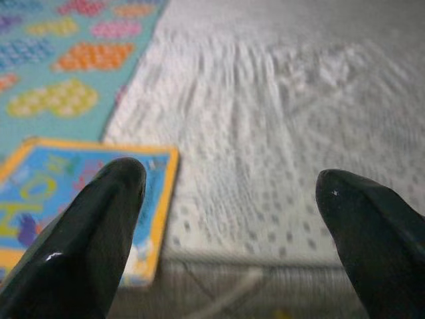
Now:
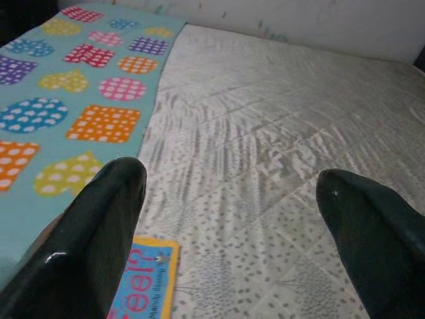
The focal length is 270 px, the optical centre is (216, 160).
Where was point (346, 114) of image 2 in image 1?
[380, 29]
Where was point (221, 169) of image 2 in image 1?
[231, 83]
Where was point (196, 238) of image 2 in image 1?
[203, 144]
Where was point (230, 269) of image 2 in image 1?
[248, 173]
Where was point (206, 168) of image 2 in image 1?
[213, 82]
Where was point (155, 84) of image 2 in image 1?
[153, 22]
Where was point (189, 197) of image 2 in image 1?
[193, 107]
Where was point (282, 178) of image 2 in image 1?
[309, 85]
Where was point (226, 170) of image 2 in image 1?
[238, 83]
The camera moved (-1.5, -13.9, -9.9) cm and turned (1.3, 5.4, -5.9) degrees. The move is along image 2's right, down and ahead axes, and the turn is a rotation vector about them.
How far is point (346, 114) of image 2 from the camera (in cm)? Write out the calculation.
Match in image 1: (380, 29)
Lens distortion: small
Corrected for the turn = (380, 29) rotated by (-1.3, -5.4, 5.9) degrees = (357, 58)
Disparity in y = 58 − 114 = -56 px
Pixels from centre = 58 − 160 = -102 px
Depth = (focal length × move down − pixels from centre × move ahead) ÷ disparity = (270 × (-13.9) − (-102) × (-9.9)) ÷ (-56) = (-3753 − 1009.8) ÷ (-56) = -4762.8 ÷ (-56) = 85.0 cm
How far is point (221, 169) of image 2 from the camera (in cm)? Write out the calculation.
Match in image 1: (231, 83)
Lens distortion: small
Corrected for the turn = (231, 83) rotated by (-1.3, -5.4, 5.9) degrees = (213, 90)
Disparity in y = 90 − 169 = -79 px
Pixels from centre = 90 − 160 = -70 px
Depth = (focal length × move down − pixels from centre × move ahead) ÷ disparity = (270 × (-13.9) − (-70) × (-9.9)) ÷ (-79) = (-3753 − 693) ÷ (-79) = -4446 ÷ (-79) = 56.3 cm
